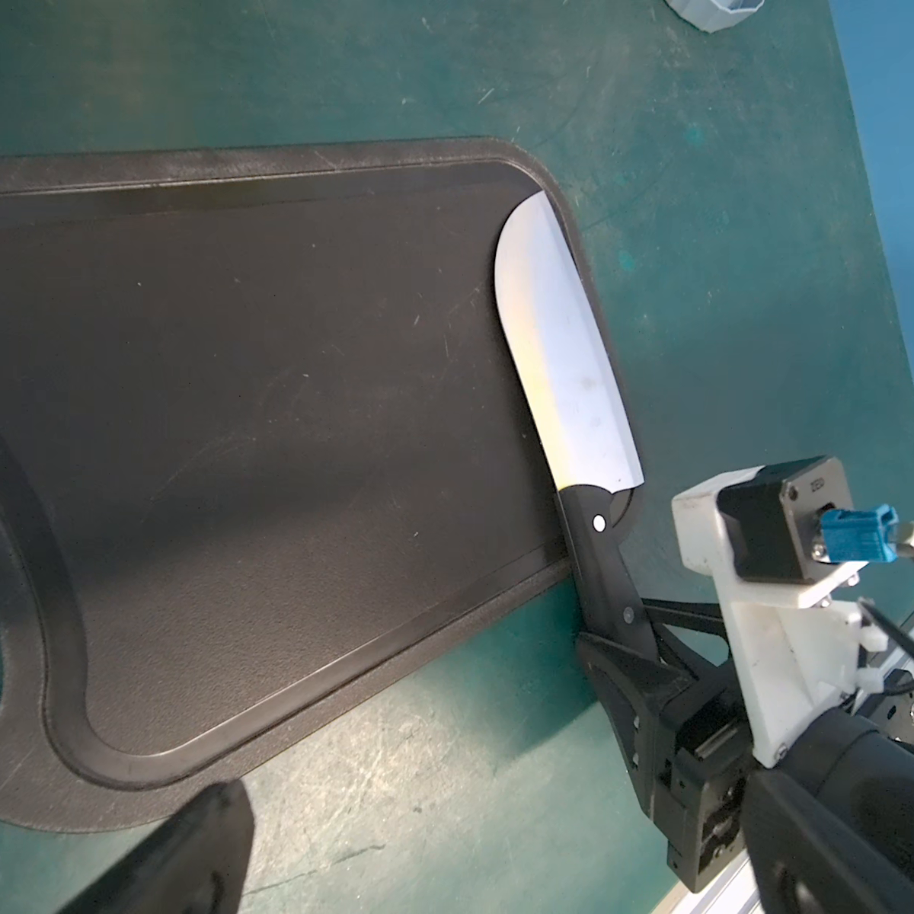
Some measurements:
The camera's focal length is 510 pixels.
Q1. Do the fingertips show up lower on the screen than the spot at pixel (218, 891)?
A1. no

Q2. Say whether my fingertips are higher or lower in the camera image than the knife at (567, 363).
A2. lower

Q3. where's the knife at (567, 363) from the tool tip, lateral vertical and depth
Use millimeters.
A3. 35 mm to the right; 20 mm up; 199 mm forward

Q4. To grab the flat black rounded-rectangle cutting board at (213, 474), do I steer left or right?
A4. left

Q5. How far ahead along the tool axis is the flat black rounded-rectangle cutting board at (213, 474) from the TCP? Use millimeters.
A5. 106 mm

